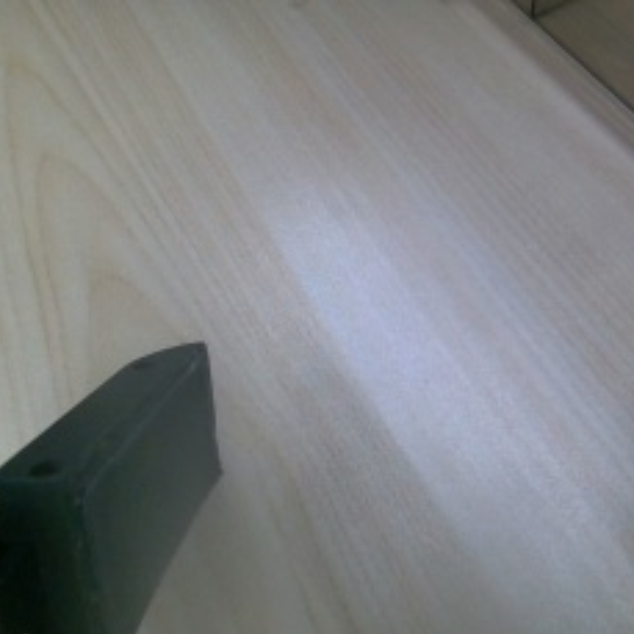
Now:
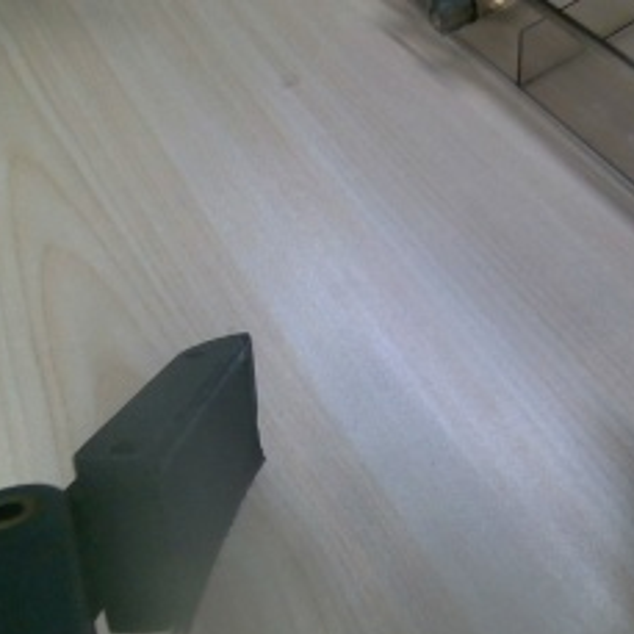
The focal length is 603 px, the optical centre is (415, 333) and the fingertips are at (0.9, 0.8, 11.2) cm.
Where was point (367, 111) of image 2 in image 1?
[375, 35]
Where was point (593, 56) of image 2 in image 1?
out of view
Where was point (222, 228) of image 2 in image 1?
[223, 144]
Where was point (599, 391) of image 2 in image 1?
[595, 320]
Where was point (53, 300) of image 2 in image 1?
[49, 208]
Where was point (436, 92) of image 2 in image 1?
[447, 21]
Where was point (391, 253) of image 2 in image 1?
[394, 176]
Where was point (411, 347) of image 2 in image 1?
[411, 272]
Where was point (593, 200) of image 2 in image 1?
[600, 134]
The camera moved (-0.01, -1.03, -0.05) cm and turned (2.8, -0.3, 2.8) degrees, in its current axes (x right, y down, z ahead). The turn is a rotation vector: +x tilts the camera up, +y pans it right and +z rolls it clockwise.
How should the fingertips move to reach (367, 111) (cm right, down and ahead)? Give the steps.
In image 1: (375, 35)
Lens distortion: small
Corrected for the turn = (375, 35) rotated by (-2.8, 0.3, -2.8) degrees = (366, 73)
Disparity in y = 73 - 111 = -38 px
Pixels from centre = 73 - 333 = -260 px
Depth = (focal length · move down - pixels from centre · move ahead) / disparity = (603 · (-1.03) - (-260) · (-0.05)) / (-38) = (-621.09 - 13) / (-38) = -634.09 / (-38) = 16.7 cm
Right of the camera = (x - centre x) · depth / focal length = (367 - 415) · 16.7 / 603 = -1.3 cm
Down from the camera = (y - centre y) · depth / focal length = (111 - 333) · 16.7 / 603 = -6.1 cm
From the fingertips = (right, down, depth) - fingertips = (-1.3, -6.1, 16.7) - (0.9, 0.8, 11.2) = (-2.2, -6.9, 5.5) cm
Between the fingers? no
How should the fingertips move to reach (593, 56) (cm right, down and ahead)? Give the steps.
In image 1: out of view, so can't triangulate
Estimated depth ≈ 13.3 cm
Right of the camera = (x - centre x) · depth / focal length = (593 - 415) · 13.3 / 603 = 3.9 cm
Down from the camera = (y - centre y) · depth / focal length = (56 - 333) · 13.3 / 603 = -6.1 cm
From the fingertips = (right, down, depth) - fingertips = (3.9, -6.1, 13.3) - (0.9, 0.8, 11.2) = (3.0, -6.9, 2.1) cm
Between the fingers? no
